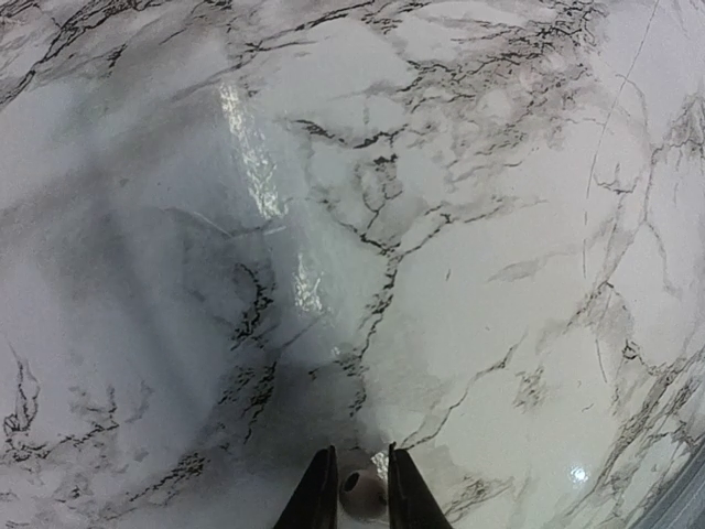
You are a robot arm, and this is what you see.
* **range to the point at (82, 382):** 3.1 in
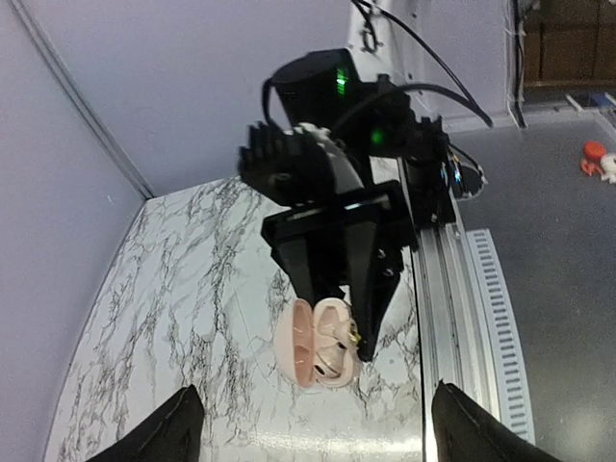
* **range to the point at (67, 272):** 24.2 in
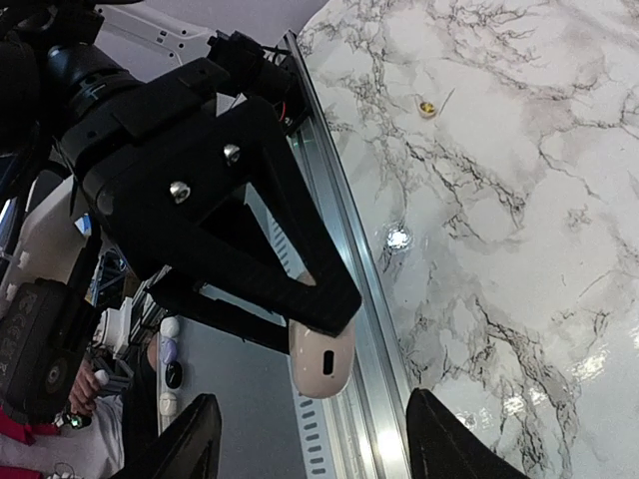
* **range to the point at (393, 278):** 10.0 in
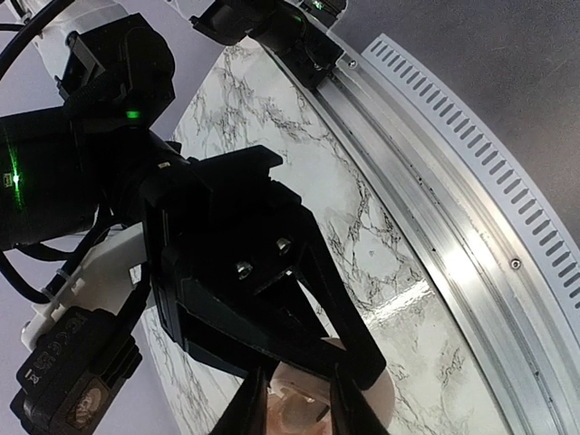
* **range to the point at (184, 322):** 4.8 in
